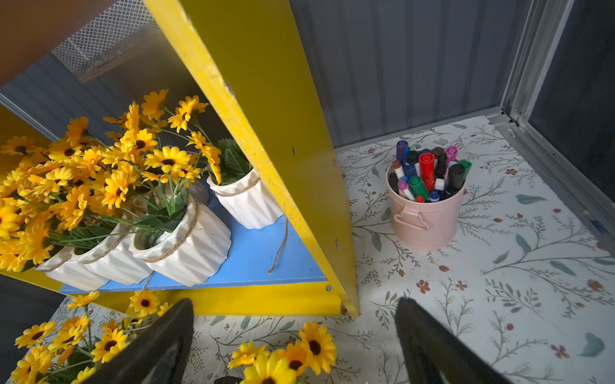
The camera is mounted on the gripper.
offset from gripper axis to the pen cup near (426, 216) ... 16.4 cm to the right and 6.8 cm down
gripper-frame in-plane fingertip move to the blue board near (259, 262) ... 5.0 cm to the left and 10.8 cm down
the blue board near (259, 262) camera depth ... 26.7 cm
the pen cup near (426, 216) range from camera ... 28.1 cm
